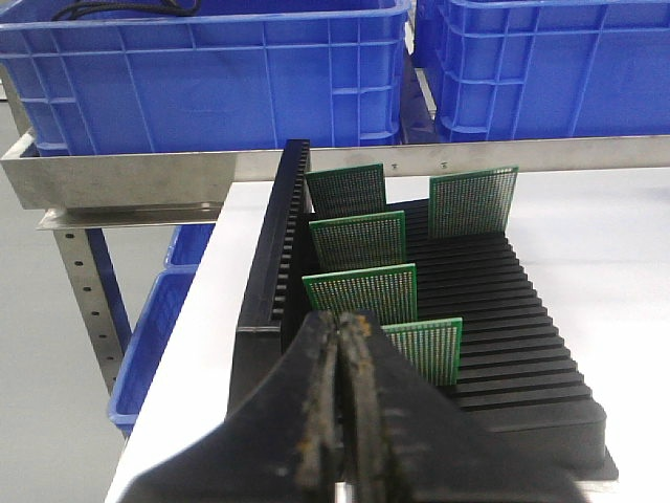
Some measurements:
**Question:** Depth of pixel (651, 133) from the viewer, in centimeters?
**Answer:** 58.3 centimeters

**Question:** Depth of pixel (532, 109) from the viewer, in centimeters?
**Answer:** 56.3 centimeters

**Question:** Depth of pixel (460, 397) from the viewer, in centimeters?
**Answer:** 27.8 centimeters

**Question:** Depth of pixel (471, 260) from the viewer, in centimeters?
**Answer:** 38.0 centimeters

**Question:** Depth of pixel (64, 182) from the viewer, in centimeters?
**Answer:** 59.4 centimeters

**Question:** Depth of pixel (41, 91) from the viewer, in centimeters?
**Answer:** 54.3 centimeters

